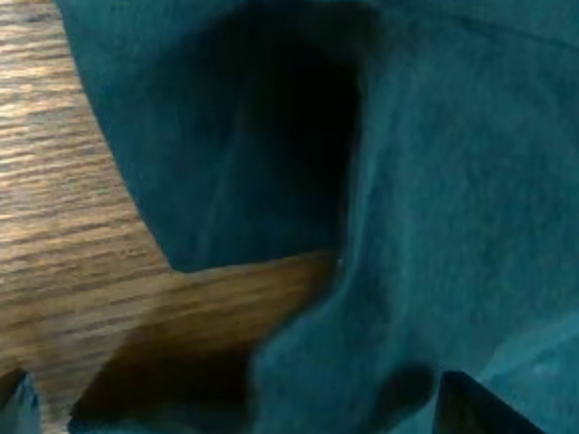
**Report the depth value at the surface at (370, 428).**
Around 0.121 meters.

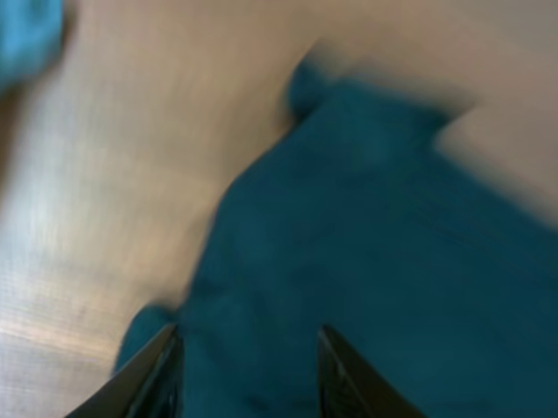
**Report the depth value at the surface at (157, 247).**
Around 0.252 meters.

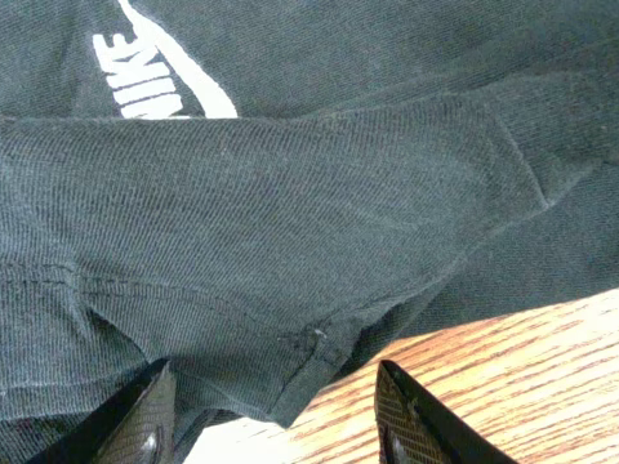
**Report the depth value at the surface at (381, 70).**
Around 0.100 meters.

